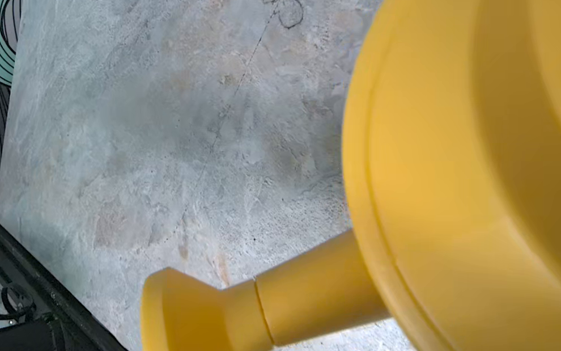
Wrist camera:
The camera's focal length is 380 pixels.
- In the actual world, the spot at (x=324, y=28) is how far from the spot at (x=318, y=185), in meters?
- ~0.080m
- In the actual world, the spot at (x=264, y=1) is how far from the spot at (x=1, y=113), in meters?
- ~0.506m
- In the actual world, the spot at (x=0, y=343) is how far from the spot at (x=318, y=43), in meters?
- ~0.361m
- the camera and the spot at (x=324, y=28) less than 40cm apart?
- yes
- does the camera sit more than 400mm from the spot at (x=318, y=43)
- no
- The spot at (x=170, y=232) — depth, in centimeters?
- Close to 29.6cm.
